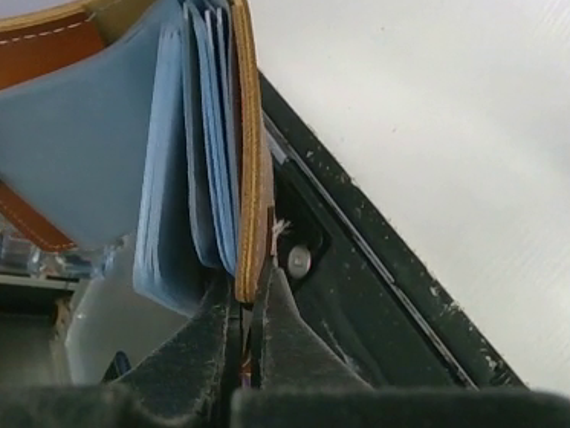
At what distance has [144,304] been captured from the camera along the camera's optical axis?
0.765m

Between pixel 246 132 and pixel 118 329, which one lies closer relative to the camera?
pixel 246 132

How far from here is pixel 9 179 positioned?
156 millimetres

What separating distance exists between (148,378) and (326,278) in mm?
416

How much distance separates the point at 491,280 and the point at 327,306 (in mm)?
152

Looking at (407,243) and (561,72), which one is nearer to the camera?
(561,72)

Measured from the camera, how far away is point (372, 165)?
469 mm

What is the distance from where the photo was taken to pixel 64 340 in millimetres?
994

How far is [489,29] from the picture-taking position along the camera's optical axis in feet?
1.307

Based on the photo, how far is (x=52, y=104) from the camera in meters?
0.134

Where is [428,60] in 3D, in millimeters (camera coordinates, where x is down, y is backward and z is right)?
(-113, -438, 105)

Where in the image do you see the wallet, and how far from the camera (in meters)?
(77, 142), 0.146 meters

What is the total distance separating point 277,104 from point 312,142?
0.259ft

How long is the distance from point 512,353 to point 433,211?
10.9cm

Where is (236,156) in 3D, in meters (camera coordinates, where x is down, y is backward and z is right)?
(-0.011, -0.115, -0.009)

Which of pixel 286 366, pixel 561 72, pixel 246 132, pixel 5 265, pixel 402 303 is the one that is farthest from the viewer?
pixel 5 265

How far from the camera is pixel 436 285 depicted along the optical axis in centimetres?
40.4

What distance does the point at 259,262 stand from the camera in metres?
0.115
